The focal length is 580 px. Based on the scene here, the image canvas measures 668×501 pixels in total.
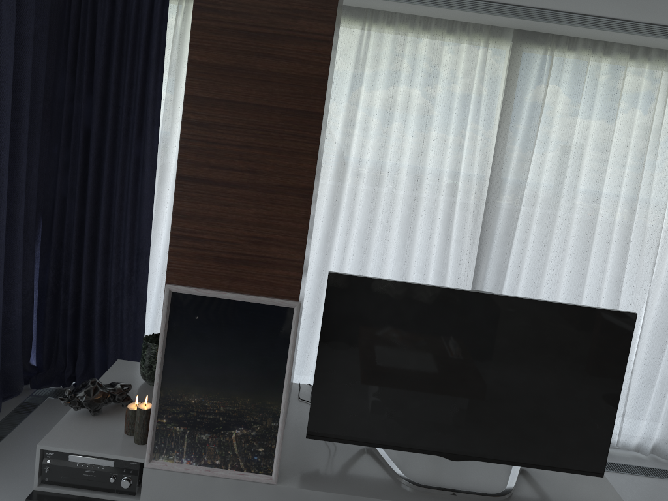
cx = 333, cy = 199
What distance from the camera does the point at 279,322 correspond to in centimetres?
213

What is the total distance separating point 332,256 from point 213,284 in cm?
159

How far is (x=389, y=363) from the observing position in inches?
90.9

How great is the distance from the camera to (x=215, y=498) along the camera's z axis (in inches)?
85.3

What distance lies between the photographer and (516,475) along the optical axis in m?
2.40

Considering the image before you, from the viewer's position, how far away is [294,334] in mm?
2118

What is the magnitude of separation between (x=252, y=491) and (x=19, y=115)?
2278 mm

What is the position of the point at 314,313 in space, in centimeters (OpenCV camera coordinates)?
(-13, 72, 365)

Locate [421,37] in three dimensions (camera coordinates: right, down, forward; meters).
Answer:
(0.53, -0.98, 3.49)

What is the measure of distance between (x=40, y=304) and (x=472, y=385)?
273 centimetres

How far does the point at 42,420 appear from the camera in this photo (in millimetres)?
3256

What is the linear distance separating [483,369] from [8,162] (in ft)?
8.69

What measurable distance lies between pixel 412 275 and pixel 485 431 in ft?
4.67

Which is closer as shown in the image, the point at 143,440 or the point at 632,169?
the point at 143,440

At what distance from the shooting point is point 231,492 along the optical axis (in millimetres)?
2163

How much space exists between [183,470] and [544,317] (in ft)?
4.93

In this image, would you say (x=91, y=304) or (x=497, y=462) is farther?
(x=91, y=304)

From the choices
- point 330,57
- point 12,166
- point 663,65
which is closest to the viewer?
point 330,57

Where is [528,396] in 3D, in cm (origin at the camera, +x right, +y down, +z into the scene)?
(78, 80, 232)

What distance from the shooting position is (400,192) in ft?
11.9

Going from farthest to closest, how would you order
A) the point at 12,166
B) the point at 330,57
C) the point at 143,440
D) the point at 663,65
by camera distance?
1. the point at 663,65
2. the point at 12,166
3. the point at 143,440
4. the point at 330,57

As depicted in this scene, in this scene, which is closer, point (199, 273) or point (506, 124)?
point (199, 273)

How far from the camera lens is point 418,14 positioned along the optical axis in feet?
10.9
